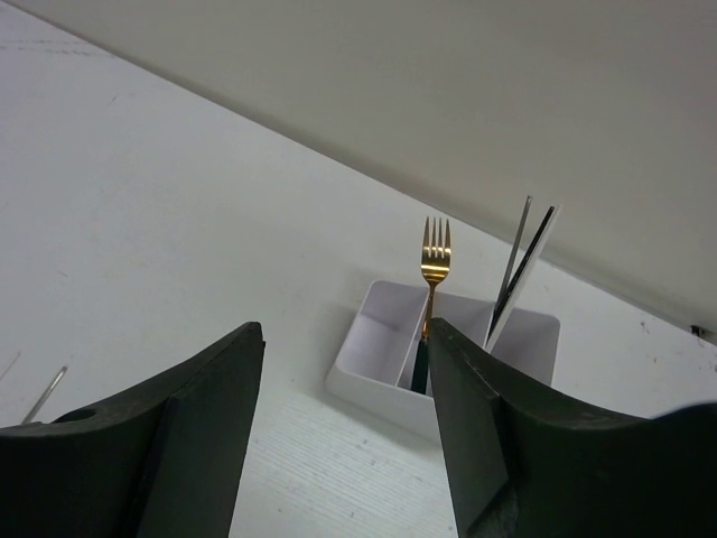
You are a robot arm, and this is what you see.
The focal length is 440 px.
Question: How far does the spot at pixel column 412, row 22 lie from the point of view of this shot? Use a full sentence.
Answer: Relative to the camera, the spot at pixel column 412, row 22 sits at a depth of 391 millimeters.

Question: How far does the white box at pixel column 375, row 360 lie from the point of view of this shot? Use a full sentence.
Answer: Relative to the camera, the white box at pixel column 375, row 360 sits at a depth of 435 millimeters.

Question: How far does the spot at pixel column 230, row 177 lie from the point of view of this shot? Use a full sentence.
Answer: Relative to the camera, the spot at pixel column 230, row 177 sits at a depth of 501 millimeters.

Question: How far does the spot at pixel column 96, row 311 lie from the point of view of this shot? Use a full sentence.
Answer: Relative to the camera, the spot at pixel column 96, row 311 sits at a depth of 398 millimeters.

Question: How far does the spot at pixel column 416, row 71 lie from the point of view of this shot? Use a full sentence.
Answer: Relative to the camera, the spot at pixel column 416, row 71 sits at a depth of 427 millimeters.

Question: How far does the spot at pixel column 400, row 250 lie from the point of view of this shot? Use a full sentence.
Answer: Relative to the camera, the spot at pixel column 400, row 250 sits at a depth of 507 millimeters.

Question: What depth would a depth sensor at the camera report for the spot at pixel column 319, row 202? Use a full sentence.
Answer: From the viewpoint of this photo, the spot at pixel column 319, row 202 is 513 millimeters away.

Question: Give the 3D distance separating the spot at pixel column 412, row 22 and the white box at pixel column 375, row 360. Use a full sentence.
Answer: As the crow flies, the spot at pixel column 412, row 22 to the white box at pixel column 375, row 360 is 313 millimeters.

